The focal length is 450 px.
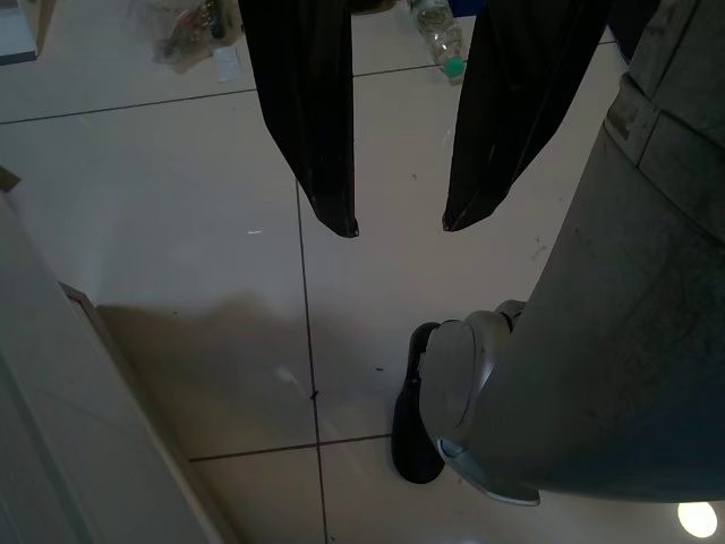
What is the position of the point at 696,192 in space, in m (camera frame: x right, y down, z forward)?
(0.065, -0.017, 0.087)

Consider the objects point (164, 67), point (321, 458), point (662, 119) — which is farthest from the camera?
point (164, 67)

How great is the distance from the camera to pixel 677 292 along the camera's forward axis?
3.79 inches

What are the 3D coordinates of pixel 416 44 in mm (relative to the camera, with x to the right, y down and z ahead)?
(88, -388, 734)

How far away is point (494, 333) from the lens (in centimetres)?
23.9

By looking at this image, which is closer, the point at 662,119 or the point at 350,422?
the point at 662,119

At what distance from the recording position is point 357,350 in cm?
60.3

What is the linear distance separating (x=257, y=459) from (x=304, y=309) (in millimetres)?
200

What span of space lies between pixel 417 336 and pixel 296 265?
19.5 cm

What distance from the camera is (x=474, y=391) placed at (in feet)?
0.788

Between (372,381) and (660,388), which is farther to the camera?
(372,381)

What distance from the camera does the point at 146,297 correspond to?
621 millimetres

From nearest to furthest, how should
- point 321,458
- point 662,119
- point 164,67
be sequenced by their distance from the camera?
point 662,119 < point 321,458 < point 164,67

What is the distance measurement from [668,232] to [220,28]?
794 mm

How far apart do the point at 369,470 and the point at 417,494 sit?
0.065 metres

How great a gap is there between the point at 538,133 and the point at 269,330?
0.558m

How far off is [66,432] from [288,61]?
199 mm

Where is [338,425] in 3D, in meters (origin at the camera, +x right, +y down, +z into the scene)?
(-0.032, 0.187, 0.580)

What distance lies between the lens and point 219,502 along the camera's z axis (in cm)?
54.8

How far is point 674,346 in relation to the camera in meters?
0.100

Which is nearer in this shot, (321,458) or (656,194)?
(656,194)

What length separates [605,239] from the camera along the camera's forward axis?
0.113 m

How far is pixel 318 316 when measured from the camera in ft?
2.023
